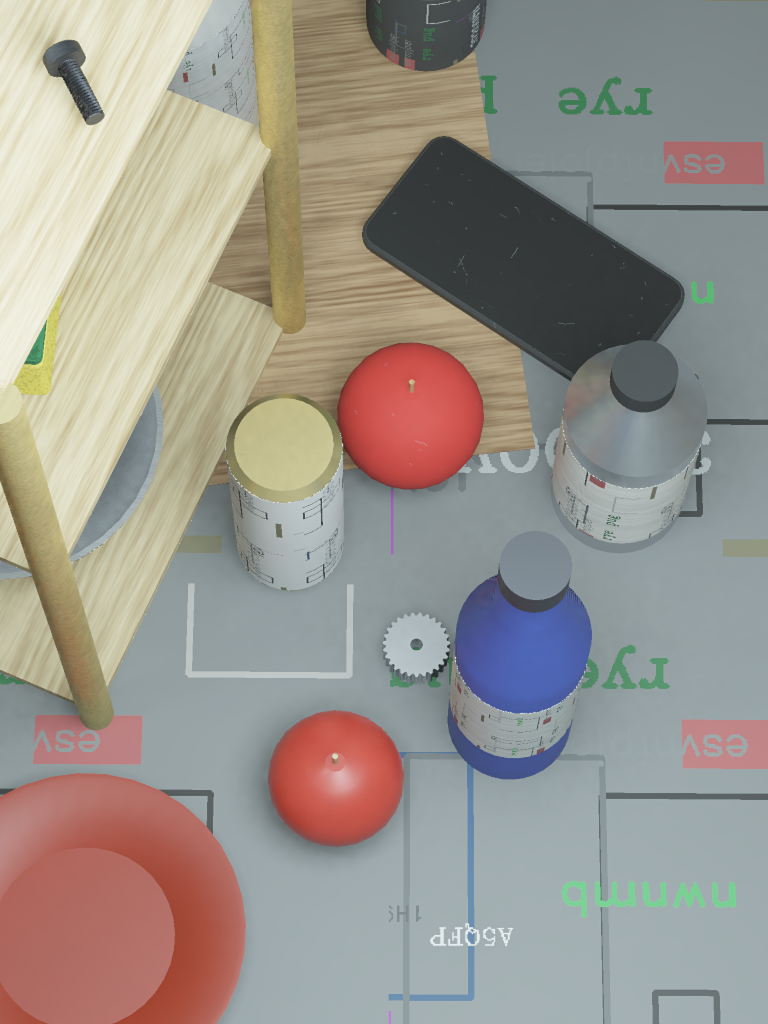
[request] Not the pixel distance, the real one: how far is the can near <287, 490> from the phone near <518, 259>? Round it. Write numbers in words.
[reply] Twenty-four centimetres.
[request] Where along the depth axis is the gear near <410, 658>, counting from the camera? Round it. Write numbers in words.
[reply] One hundred forty centimetres.
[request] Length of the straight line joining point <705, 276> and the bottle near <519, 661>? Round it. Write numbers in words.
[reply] Thirty-two centimetres.
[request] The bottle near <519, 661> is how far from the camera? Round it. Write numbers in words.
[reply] One hundred twenty-four centimetres.
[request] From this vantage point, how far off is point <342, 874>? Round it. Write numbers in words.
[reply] One hundred thirty-eight centimetres.
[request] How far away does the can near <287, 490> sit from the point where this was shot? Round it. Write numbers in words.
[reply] One hundred thirty centimetres.
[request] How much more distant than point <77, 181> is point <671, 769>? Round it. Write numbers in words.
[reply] Thirty-four centimetres.
